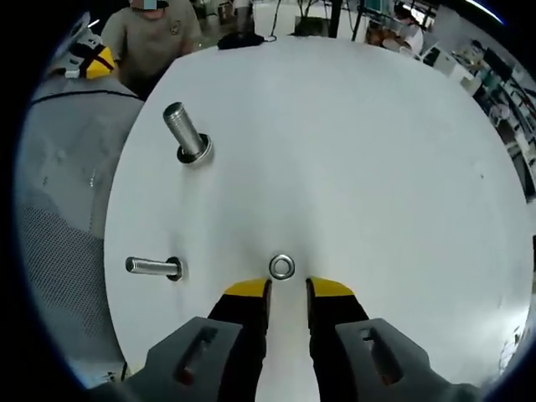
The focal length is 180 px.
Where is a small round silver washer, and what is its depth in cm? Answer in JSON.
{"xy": [280, 275], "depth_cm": 12.7}
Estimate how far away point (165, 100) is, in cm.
22.3
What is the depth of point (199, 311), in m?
0.115
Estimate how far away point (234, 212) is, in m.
0.147
